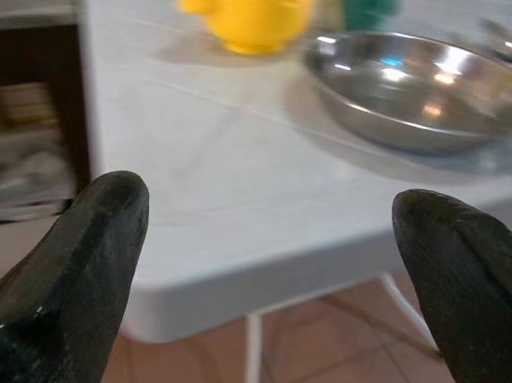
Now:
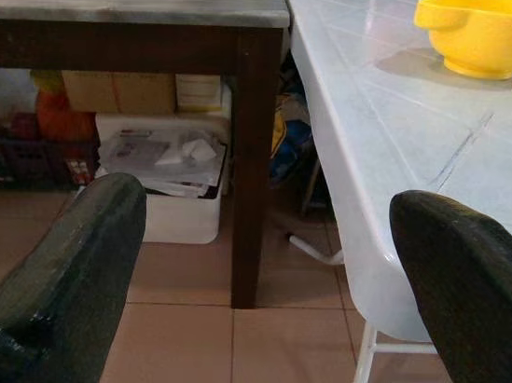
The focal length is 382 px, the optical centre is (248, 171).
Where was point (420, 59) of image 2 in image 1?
[203, 42]
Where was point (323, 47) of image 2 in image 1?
[105, 43]
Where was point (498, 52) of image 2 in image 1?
[257, 30]
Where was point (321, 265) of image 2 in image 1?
hidden
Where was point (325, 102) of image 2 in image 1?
[95, 108]
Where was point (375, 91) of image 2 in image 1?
[149, 86]
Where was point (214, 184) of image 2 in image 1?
[70, 196]
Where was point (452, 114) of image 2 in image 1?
[221, 97]
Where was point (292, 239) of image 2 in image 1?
hidden
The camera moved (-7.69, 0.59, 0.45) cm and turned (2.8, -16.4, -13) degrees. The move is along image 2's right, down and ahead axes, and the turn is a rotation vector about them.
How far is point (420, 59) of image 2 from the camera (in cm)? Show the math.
Same point in image 1: (203, 42)
Lens distortion: small
With the camera's turn undone = (203, 42) rotated by (-2.8, 16.4, 13) degrees = (341, 66)
Shift in x = 341 - 420 = -79 px
Pixels from centre = 341 - 248 = 93 px
Depth = (focal length * move right - pixels from centre * move ahead) / shift = (382 * (-7.69) - 93 * 0.45) / (-79) = (-2937.58 - 41.85) / (-79) = -2979.43 / (-79) = 37.7 cm
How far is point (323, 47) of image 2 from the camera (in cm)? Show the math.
Same point in image 1: (105, 43)
Lens distortion: small
With the camera's turn undone = (105, 43) rotated by (-2.8, 16.4, 13) degrees = (248, 54)
Shift in x = 248 - 323 = -75 px
Pixels from centre = 248 - 248 = 0 px
Depth = (focal length * move right - pixels from centre * move ahead) / shift = (382 * (-7.69) - 0 * 0.45) / (-75) = (-2937.58 - 0) / (-75) = -2937.58 / (-75) = 39.2 cm
